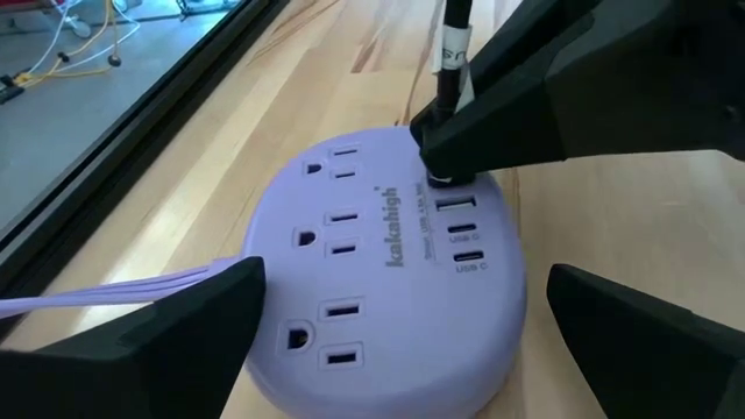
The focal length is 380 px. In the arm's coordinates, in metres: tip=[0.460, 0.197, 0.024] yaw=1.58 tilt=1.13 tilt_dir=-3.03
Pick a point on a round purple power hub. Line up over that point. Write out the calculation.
Round purple power hub: at (384, 268)
Spot straight below the gripper: (411, 282)
Error right in the picture ≈ -0.008 m
Error up in the picture ≈ 0.006 m
Picture right, in the arm's axes = (cos(yaw), sin(yaw)) = (cos(1.58), sin(1.58)) = (-0.009, 1.000)
Picture up, in the arm's axes = (-sin(yaw), cos(yaw)) = (-1.000, -0.009)
Move = error right × picture right + error up × picture up = -0.008 × (-0.009, 1.000) + 0.006 × (-1.000, -0.009) = (-0.006, -0.008) m
Goal = tip + move = (0.460, 0.197) + (-0.006, -0.008) = (0.454, 0.189) m
Length of the move = √((-0.006)² + (-0.008)²) = 0.010 m
Lined up already (within 0.02 m)? 0.010 < 0.02, so yes
